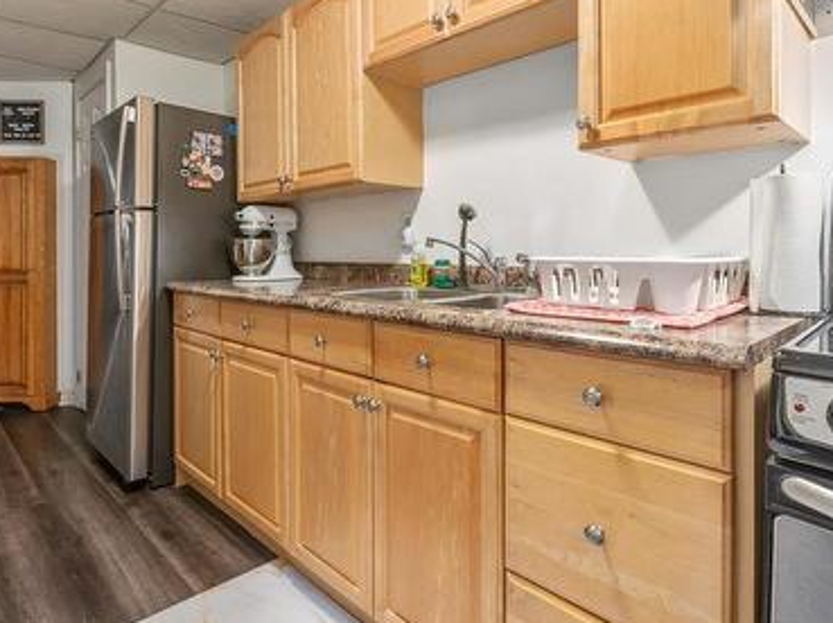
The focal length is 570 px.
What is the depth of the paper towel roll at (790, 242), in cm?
124.0
